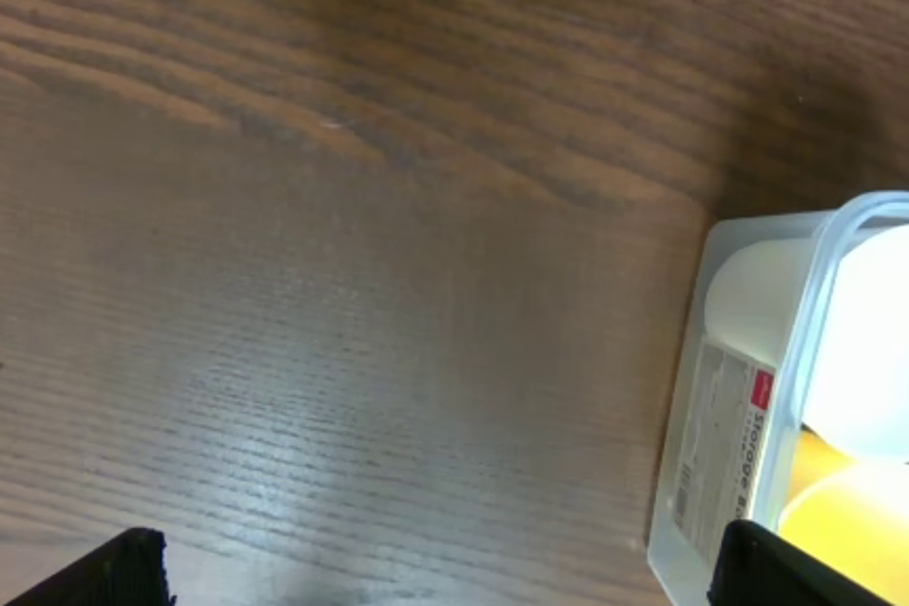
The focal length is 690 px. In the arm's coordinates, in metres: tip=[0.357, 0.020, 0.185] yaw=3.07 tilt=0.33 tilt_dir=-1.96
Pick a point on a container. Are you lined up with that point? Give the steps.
Container: at (732, 410)
Going straight down, the gripper lands at: (376, 331)
Gap right in the image: about 0.125 m
Gap up in the image: about -0.020 m
Image right, in the arm's axes = (cos(yaw), sin(yaw)) = (cos(3.07), sin(3.07)) = (-0.997, 0.072)
Image up, in the arm's axes = (-sin(yaw), cos(yaw)) = (-0.072, -0.997)
Move = gap right * image right + gap up * image up = 0.125 * (-0.997, 0.072) + (-0.020) * (-0.072, -0.997) = (-0.123, 0.029) m
New position = tip + move = (0.357, 0.020) + (-0.123, 0.029) = (0.234, 0.049) m
Length of the move = sqrt((-0.123)^2 + 0.029^2) = 0.126 m
Lined up (within 0.02 m)? 0.126 >= 0.02, so no
